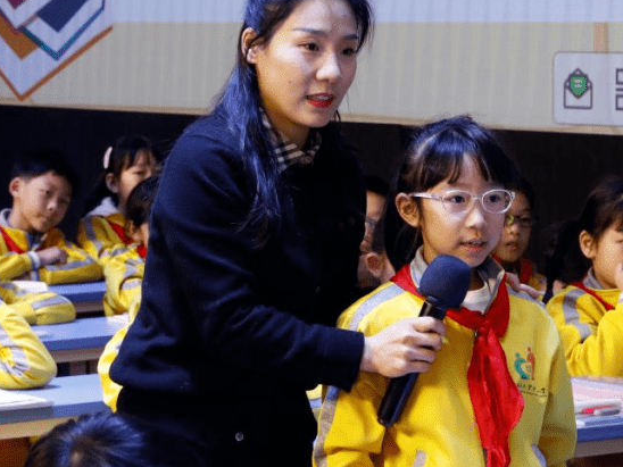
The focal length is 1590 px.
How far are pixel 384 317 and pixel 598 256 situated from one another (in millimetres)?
1643

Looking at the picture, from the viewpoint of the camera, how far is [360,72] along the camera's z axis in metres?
4.63

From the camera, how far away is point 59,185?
5831 mm

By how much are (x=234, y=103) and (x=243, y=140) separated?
0.08 m

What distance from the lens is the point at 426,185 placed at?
8.23ft

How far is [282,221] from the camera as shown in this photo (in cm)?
208

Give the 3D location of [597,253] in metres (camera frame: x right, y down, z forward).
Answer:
(0.72, 0.05, 3.98)

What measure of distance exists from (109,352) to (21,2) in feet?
10.1

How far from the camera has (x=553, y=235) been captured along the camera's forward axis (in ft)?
15.3

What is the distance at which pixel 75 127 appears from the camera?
6.29 m

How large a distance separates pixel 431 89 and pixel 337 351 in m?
2.44

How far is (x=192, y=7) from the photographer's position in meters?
5.08

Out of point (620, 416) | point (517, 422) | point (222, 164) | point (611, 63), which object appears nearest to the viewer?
point (222, 164)

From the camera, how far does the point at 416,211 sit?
8.30ft

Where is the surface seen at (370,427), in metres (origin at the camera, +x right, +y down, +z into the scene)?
(0.09, 0.29, 2.37)

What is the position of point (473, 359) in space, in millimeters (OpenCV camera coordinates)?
(251, 196, 2454)

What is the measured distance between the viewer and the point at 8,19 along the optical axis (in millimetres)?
5824

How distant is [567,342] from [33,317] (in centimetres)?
162

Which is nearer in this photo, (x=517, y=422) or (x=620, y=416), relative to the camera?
(x=517, y=422)

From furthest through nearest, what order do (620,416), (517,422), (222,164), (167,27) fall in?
(167,27) > (620,416) > (517,422) > (222,164)

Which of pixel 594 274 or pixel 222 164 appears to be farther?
pixel 594 274

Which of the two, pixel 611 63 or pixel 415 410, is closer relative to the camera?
pixel 415 410

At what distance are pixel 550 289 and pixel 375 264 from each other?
0.65m
